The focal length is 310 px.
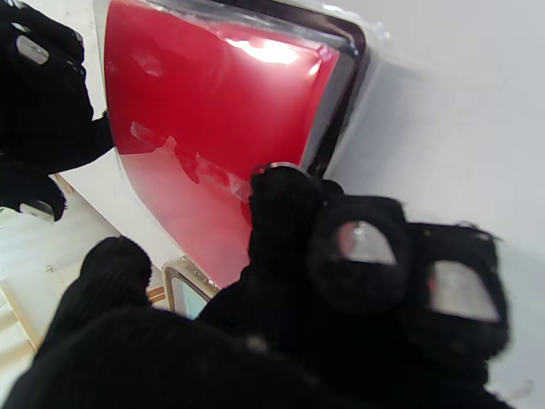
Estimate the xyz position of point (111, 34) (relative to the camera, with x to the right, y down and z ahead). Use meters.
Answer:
(-0.081, -0.085, 0.156)

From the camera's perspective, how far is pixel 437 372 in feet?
0.204

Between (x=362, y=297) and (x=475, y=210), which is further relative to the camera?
(x=475, y=210)

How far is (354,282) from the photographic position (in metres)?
0.062

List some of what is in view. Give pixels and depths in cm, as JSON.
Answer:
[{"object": "red lid", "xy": [209, 114], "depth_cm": 13.2}]

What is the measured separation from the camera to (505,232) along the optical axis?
0.498 feet

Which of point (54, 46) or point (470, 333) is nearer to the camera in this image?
point (470, 333)

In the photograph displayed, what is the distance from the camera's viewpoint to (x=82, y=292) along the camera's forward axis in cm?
7.4

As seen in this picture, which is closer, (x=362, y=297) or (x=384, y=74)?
(x=362, y=297)

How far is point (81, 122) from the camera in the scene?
0.176 metres

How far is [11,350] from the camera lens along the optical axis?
1.434ft

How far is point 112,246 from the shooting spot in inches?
3.74

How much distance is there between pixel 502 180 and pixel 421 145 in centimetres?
4.0

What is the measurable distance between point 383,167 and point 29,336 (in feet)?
1.792

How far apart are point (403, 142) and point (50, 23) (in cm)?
20.3

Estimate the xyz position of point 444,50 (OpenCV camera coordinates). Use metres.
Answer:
(0.076, -0.068, 0.135)

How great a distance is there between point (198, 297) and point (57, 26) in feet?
0.709

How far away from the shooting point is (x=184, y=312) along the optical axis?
0.311 m
